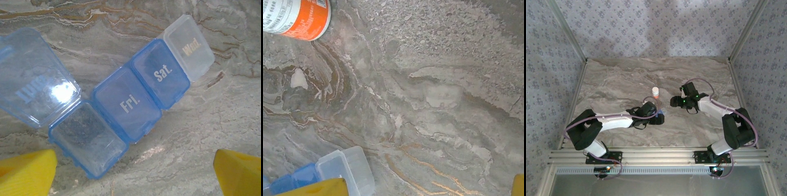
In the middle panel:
The TCP must translate sideways to align with the bottle seen at <283, 3>, by 9.2 cm left.
Measured along the approach axis, the fingertips are short of the bottle seen at <283, 3> by 8.8 cm.
For the arm to point straight at the bottle seen at <283, 3>, its up/down shift in the gripper's own frame is 6.6 cm up.
